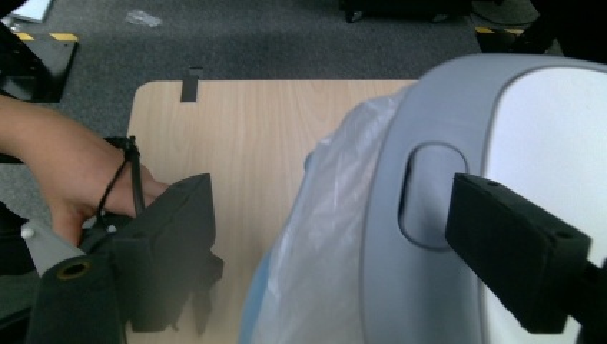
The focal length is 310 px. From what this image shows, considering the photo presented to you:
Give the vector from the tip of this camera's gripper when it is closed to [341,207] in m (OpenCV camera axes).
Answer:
(0.007, 0.008, 0.018)

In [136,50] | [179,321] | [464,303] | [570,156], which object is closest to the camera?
[464,303]

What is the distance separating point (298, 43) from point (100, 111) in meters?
0.833

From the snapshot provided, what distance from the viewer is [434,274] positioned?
100 millimetres

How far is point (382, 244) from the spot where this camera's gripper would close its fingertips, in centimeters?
2.7

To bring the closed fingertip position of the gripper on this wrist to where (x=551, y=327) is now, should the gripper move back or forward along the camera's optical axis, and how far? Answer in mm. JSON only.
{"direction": "back", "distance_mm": 48}

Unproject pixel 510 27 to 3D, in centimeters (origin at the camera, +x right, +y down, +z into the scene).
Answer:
(95.6, -66.1, 142.1)

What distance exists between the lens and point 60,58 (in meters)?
1.228

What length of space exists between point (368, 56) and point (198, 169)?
3.849 ft

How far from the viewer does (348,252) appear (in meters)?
0.115

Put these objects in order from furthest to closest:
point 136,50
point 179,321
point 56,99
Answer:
point 136,50
point 56,99
point 179,321

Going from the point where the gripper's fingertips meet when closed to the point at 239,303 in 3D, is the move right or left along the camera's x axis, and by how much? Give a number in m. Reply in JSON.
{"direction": "left", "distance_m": 0.074}

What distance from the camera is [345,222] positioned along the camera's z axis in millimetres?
123

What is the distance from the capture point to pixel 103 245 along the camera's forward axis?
0.212m

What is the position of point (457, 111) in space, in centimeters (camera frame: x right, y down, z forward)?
(6.4, -2.5, 12.8)

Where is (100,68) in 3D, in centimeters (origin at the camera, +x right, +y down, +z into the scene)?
(-80.9, -41.4, 123.6)

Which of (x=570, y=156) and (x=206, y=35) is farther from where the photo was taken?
(x=206, y=35)

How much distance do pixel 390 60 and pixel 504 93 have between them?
4.383ft

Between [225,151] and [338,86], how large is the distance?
0.186 meters

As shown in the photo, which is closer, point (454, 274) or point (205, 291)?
point (454, 274)

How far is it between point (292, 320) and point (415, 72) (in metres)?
1.406

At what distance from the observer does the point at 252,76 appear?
1271mm

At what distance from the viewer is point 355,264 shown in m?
0.111

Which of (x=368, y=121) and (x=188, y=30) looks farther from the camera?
(x=188, y=30)

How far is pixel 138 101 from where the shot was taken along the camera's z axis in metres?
0.414

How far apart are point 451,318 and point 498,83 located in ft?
0.335

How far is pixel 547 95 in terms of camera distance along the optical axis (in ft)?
0.439
